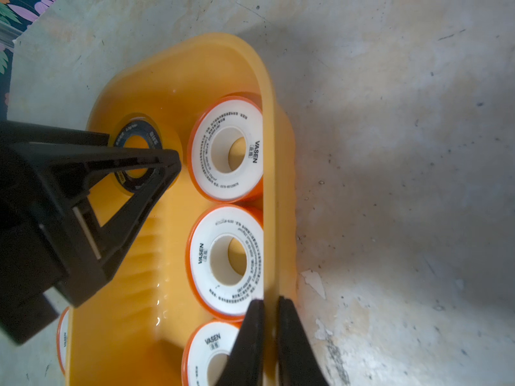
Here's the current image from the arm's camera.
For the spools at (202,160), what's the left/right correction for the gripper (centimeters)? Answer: Left by 4.2 cm.
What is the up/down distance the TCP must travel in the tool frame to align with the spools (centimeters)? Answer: Up by 3.9 cm.
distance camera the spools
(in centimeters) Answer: Around 14.3 cm.
